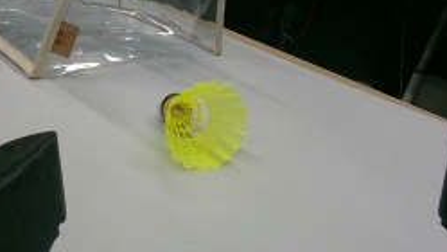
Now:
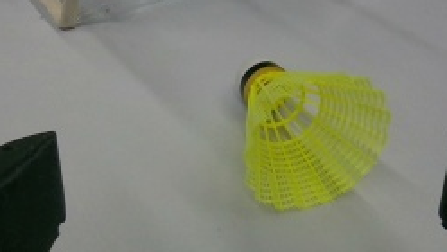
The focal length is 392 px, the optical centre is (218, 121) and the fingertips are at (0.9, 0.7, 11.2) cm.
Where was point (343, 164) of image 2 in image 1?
[224, 146]
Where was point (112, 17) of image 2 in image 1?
[67, 74]
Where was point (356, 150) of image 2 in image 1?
[230, 136]
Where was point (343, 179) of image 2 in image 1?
[224, 154]
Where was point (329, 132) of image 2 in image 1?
[215, 129]
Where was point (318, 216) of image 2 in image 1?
[212, 174]
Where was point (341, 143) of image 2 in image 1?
[222, 133]
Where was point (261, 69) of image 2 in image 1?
[172, 96]
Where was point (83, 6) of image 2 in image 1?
[49, 64]
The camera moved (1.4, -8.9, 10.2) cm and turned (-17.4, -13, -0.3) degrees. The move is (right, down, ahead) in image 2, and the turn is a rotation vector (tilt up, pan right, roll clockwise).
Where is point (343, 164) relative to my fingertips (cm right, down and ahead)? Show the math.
Same point in image 1: (224, 146)
Lens distortion: small
Corrected for the turn = (224, 146) rotated by (17.4, 13, 0.3) degrees = (317, 24)
Parallax in y = 24 - 164 = -140 px
Pixels from centre = 24 - 121 = -97 px
Depth = (focal length * move down - pixels from centre * move ahead) / parallax = (392 * (-8.9) - (-97) * 10.2) / (-140) = (-3488.8 - (-989.4)) / (-140) = -2499.4 / (-140) = 17.9 cm
Right of the camera = (x - centre x) * depth / focal length = (343 - 218) * 17.9 / 392 = 5.7 cm
Down from the camera = (y - centre y) * depth / focal length = (164 - 121) * 17.9 / 392 = 2.0 cm
Offset = (right, down, depth) - fingertips = (5.7, 2.0, 17.9) - (0.9, 0.7, 11.2) = (4.8, 1.3, 6.7) cm
Would the fingertips close on that exact spot? no
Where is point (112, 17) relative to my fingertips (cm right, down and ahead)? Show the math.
Same point in image 1: (67, 74)
Lens distortion: small
Corrected for the turn = (67, 74) rotated by (17.4, 13, 0.3) degrees = (155, -49)
Parallax in y = -49 - 17 = -66 px
Pixels from centre = -49 - 121 = -170 px
Depth = (focal length * move down - pixels from centre * move ahead) / parallax = (392 * (-8.9) - (-170) * 10.2) / (-66) = (-3488.8 - (-1734)) / (-66) = -1754.8 / (-66) = 26.6 cm
Right of the camera = (x - centre x) * depth / focal length = (112 - 218) * 26.6 / 392 = -7.2 cm
Down from the camera = (y - centre y) * depth / focal length = (17 - 121) * 26.6 / 392 = -7.1 cm
Offset = (right, down, depth) - fingertips = (-7.2, -7.1, 26.6) - (0.9, 0.7, 11.2) = (-8.1, -7.8, 15.4) cm
Would the fingertips close on that exact spot? no
